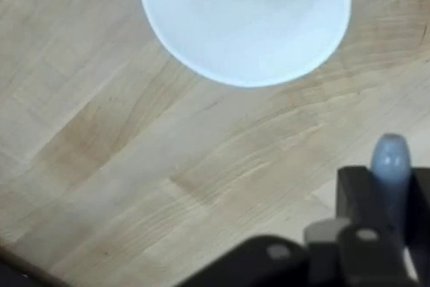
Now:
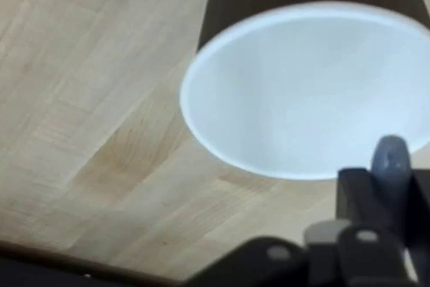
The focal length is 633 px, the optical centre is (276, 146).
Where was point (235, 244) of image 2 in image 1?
[172, 267]
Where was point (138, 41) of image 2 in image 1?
[123, 10]
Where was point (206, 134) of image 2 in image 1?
[154, 12]
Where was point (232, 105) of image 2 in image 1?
[180, 1]
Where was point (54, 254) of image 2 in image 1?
out of view
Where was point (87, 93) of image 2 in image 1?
[70, 58]
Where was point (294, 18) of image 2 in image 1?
out of view
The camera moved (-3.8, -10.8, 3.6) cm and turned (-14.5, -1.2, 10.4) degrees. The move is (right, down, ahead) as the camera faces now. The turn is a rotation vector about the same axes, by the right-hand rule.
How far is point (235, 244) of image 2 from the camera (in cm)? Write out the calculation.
Same point in image 1: (172, 267)
Lens distortion: small
With the camera's turn undone = (172, 267) rotated by (14.5, 1.2, -10.4) degrees = (196, 121)
Shift in y = 121 − 244 = -123 px
Pixels from centre = 121 − 146 = -25 px
Depth = (focal length × move down − pixels from centre × move ahead) / shift = (633 × (-10.8) − (-25) × 3.6) / (-123) = (-6836.4 − (-90)) / (-123) = -6746.4 / (-123) = 54.8 cm
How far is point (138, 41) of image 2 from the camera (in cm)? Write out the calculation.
Same point in image 1: (123, 10)
Lens distortion: small
With the camera's turn undone = (123, 10) rotated by (14.5, 1.2, -10.4) degrees = (85, -136)
Shift in y = -136 − 41 = -177 px
Pixels from centre = -136 − 146 = -282 px
Depth = (focal length × move down − pixels from centre × move ahead) / shift = (633 × (-10.8) − (-282) × 3.6) / (-177) = (-6836.4 − (-1015.2)) / (-177) = -5821.2 / (-177) = 32.9 cm
